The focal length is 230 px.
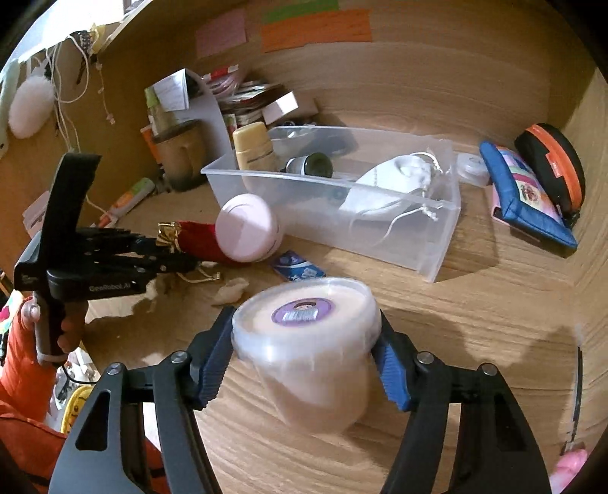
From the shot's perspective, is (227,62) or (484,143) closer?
(484,143)

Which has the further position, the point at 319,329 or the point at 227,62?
the point at 227,62

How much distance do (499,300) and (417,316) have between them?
0.292 ft

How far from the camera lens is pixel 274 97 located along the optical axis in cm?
37.9

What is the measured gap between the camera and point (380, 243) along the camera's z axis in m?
0.193

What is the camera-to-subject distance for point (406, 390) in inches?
2.41

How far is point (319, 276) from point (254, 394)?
108 mm

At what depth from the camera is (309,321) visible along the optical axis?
9.4cm

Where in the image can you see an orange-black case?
(551, 167)

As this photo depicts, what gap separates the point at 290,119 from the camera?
0.363 metres

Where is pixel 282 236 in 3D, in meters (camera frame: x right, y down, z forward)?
(-0.017, -0.016, 0.219)

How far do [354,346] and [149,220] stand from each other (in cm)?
38.6

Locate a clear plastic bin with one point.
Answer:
[380,243]

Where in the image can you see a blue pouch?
[528,194]

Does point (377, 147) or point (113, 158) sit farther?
point (113, 158)

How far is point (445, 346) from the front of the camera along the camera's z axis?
13.9 cm

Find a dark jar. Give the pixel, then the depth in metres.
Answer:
[310,164], 0.265 metres

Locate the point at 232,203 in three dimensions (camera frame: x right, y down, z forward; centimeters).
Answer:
(-6.2, -4.6, 20.8)

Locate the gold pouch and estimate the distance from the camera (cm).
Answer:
(169, 231), 19.9 cm

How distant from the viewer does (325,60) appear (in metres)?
0.307

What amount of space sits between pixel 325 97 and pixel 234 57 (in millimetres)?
225

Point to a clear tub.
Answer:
(304, 342)

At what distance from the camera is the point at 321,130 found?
0.992 feet
